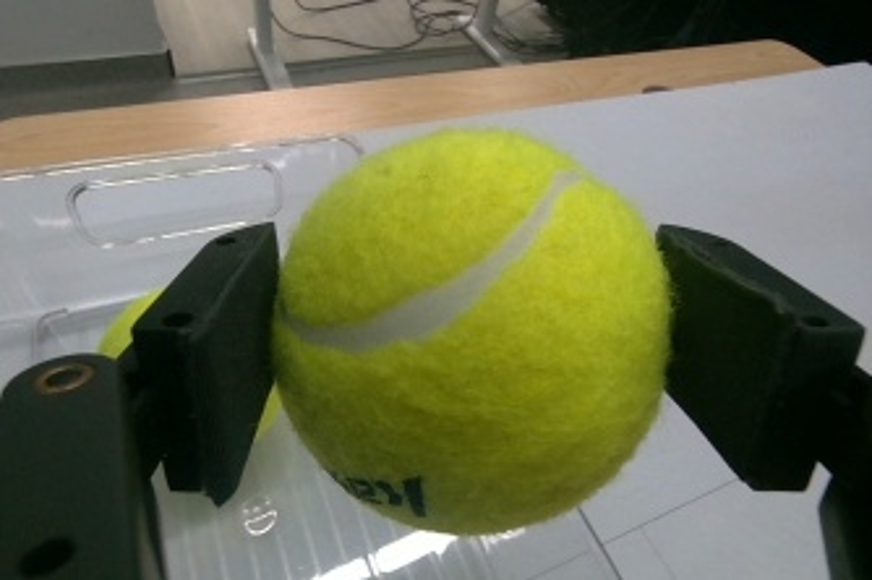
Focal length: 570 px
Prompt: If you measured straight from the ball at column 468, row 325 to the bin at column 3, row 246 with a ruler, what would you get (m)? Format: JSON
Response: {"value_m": 0.248}

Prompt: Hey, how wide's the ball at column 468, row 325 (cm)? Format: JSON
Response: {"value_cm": 5.5}

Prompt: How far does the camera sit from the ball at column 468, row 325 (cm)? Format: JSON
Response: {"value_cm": 6.4}

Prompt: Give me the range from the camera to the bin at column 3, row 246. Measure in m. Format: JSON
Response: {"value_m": 0.232}

